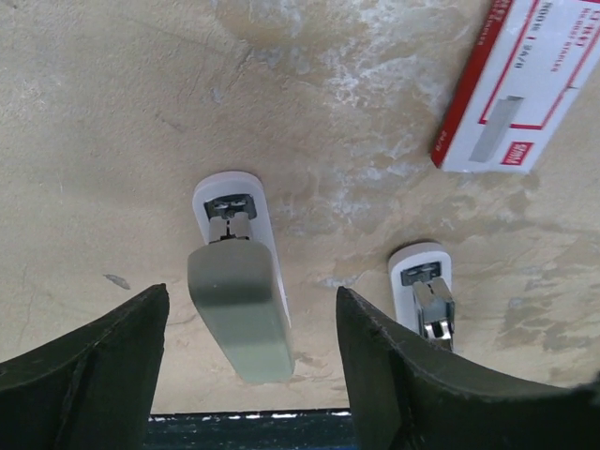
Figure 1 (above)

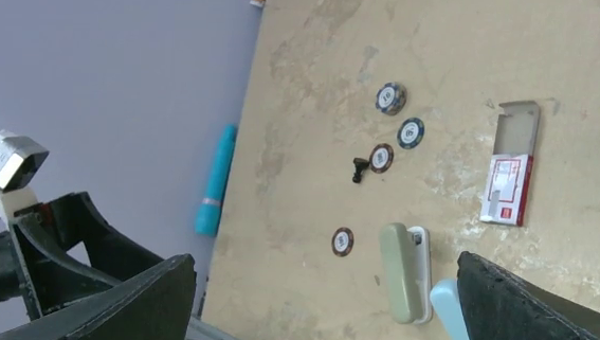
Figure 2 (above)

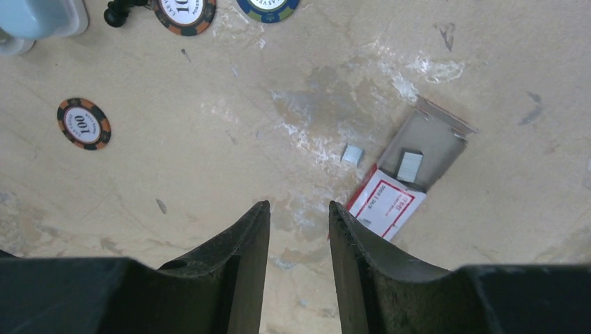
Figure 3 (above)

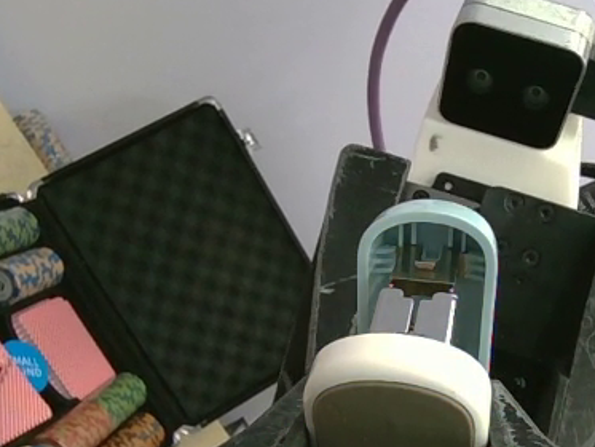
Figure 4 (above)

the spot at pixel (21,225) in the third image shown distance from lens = 0.279 metres
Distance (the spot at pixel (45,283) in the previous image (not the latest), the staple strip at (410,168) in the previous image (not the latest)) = 0.191 metres
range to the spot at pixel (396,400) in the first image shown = 0.081 metres
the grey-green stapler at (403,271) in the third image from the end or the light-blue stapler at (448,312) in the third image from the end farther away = the grey-green stapler
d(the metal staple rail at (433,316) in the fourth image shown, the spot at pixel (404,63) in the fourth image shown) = 0.673 metres
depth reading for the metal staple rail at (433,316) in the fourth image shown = 0.125 metres
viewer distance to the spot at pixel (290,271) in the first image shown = 0.203 metres
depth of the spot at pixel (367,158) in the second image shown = 0.613 metres
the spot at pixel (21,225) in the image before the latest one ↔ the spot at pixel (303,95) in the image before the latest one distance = 0.293 metres
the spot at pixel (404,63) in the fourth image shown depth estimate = 0.763 metres
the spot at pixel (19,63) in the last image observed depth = 0.868 metres
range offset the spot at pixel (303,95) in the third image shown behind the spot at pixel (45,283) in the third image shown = 0.162 metres
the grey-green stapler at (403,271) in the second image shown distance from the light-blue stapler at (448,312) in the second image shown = 0.095 metres
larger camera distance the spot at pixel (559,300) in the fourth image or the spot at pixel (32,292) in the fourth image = the spot at pixel (32,292) in the fourth image
